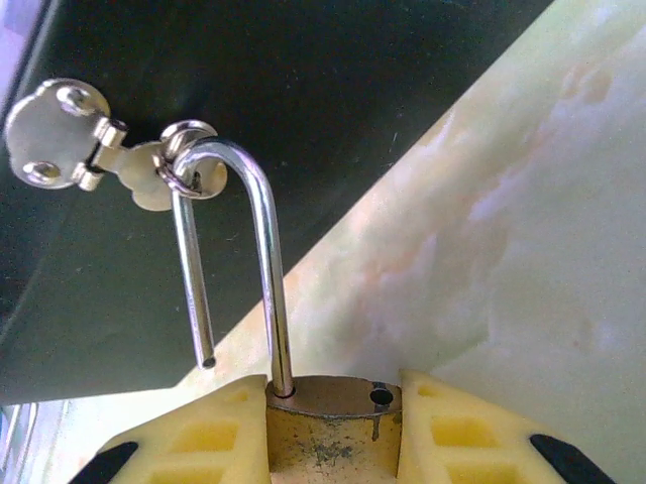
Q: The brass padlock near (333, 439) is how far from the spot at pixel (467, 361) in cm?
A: 3.7
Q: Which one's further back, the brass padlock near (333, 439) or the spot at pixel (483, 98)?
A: spot at pixel (483, 98)
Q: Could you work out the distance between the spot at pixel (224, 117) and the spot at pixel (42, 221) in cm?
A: 4.8
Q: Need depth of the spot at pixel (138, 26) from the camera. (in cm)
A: 6.7
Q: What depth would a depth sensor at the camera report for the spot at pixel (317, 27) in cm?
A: 7.9
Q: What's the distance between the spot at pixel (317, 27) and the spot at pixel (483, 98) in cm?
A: 4.7
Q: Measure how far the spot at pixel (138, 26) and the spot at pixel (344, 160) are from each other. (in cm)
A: 5.7
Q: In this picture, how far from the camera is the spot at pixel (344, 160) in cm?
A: 10.8
